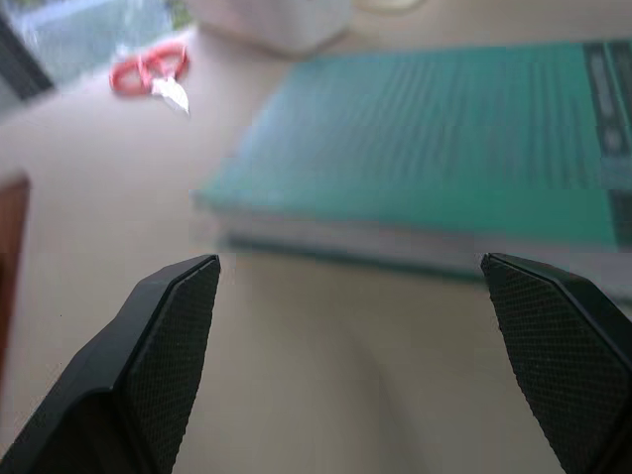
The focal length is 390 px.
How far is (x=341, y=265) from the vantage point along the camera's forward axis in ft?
0.55

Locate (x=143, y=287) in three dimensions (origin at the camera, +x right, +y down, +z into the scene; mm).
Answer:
(-33, 10, 75)

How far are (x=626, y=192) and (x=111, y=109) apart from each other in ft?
1.21

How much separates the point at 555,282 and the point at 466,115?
0.14m

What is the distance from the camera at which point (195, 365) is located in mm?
80

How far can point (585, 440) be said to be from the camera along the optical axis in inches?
2.53

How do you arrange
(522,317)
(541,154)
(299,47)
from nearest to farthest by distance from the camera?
(522,317) < (541,154) < (299,47)

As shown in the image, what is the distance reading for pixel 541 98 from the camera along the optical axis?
186 millimetres

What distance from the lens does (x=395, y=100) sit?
0.22 meters

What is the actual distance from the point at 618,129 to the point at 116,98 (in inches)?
14.71

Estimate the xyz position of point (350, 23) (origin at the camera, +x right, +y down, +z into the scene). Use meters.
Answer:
(0.030, -0.182, 0.331)

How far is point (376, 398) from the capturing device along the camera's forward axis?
0.13 meters

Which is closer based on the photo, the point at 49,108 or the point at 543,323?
the point at 543,323

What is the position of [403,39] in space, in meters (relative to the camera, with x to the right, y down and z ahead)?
(0.067, -0.152, 0.297)

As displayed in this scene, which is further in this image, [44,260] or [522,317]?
[44,260]

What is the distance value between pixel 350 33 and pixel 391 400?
0.992ft

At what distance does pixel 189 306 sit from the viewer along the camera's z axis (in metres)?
0.08

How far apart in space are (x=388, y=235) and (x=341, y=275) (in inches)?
1.03

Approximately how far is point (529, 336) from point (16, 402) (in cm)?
19.6

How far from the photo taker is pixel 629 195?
0.14 metres

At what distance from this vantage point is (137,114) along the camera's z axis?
0.32m

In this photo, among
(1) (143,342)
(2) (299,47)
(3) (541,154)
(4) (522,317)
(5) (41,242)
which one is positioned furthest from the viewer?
(2) (299,47)

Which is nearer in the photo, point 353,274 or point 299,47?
point 353,274
